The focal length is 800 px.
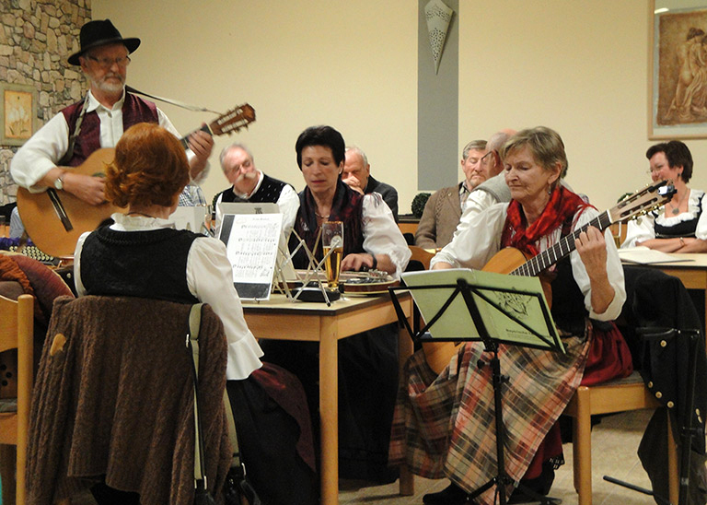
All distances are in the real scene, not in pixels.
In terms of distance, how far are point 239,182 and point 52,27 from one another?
13.5 feet

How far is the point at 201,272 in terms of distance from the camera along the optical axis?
196 centimetres

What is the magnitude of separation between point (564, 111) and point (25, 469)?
5.59m

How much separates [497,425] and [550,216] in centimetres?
78

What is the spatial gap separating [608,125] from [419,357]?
173 inches

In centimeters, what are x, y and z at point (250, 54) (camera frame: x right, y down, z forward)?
(-103, -198, 803)

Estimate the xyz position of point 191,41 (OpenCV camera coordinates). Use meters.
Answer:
(-1.67, -2.18, 8.27)

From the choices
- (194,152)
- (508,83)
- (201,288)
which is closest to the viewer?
(201,288)

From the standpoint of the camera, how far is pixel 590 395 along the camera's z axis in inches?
102

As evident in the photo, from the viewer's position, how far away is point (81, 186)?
10.9ft

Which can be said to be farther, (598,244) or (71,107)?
(71,107)

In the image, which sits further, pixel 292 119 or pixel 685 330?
pixel 292 119

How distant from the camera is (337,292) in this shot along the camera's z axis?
8.46 feet

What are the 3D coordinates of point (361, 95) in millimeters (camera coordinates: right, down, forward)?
(74, -1481, 7574)

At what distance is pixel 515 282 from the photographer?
215 cm

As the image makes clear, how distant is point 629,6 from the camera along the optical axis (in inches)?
255

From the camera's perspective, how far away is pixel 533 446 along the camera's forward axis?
256 centimetres

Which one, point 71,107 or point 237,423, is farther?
point 71,107

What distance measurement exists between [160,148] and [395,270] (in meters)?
1.64

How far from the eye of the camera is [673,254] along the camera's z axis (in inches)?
164

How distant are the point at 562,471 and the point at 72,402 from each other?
207cm

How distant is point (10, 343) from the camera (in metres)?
2.24

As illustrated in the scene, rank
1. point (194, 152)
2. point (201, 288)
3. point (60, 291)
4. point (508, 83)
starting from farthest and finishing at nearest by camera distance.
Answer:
1. point (508, 83)
2. point (194, 152)
3. point (60, 291)
4. point (201, 288)
